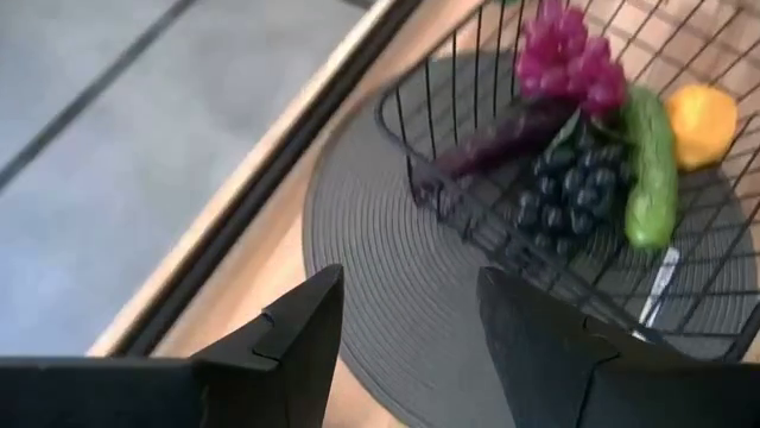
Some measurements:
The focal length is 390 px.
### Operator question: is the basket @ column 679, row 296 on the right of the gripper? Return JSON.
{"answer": true}

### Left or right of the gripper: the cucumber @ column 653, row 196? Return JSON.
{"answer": "right"}

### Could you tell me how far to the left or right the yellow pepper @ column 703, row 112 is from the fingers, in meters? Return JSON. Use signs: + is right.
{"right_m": 0.240}

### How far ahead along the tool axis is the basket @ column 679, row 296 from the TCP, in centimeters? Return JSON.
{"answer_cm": 16.3}

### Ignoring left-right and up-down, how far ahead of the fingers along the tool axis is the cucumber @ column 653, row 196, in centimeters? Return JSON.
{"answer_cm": 17.1}

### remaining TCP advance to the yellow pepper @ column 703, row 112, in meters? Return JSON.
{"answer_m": 0.212}

